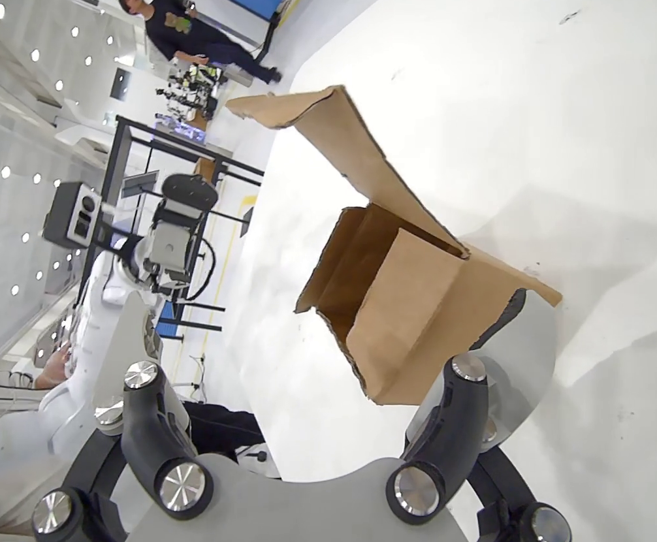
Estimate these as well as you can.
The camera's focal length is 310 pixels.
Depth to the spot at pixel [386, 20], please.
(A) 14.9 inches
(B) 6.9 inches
(A)

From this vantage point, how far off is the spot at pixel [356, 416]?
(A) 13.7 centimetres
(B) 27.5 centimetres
(B)

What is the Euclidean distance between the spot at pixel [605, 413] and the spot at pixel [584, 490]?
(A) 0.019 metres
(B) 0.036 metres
(B)

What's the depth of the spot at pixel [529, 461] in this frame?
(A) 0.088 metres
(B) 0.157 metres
(B)

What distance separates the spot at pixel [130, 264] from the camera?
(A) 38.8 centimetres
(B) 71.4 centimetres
(A)

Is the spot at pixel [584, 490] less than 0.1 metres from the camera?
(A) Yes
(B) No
(B)

